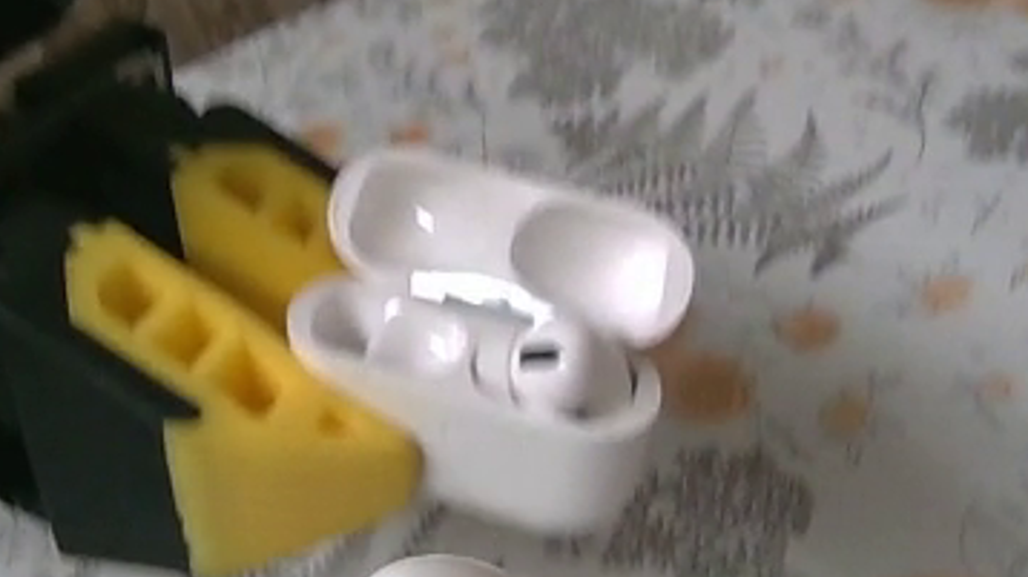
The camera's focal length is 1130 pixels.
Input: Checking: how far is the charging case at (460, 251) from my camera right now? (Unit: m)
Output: Approx. 0.182 metres.
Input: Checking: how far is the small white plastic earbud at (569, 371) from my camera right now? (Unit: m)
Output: Approx. 0.159 metres.
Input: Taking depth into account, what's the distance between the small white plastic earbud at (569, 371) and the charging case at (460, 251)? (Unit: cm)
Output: Approx. 3.2 centimetres.
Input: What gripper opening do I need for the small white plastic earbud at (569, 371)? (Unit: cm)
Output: Approx. 1.7 centimetres.
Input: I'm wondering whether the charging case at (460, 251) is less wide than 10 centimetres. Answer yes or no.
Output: Yes.
